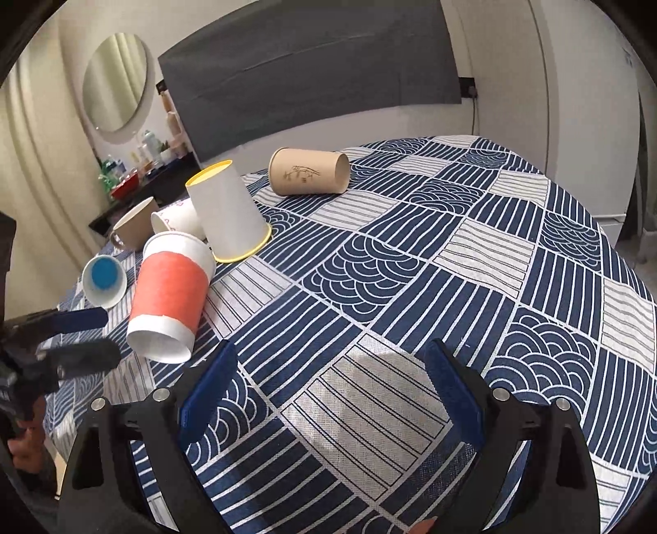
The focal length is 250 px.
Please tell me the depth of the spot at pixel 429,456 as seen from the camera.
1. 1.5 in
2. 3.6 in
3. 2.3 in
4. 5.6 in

2

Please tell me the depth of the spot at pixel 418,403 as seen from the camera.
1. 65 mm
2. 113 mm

2

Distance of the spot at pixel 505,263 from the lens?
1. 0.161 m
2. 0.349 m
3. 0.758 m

1

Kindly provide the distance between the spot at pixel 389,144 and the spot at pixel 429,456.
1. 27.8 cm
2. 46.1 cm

2

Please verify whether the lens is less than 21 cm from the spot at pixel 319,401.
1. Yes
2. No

1

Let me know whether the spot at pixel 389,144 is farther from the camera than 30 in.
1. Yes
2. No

2

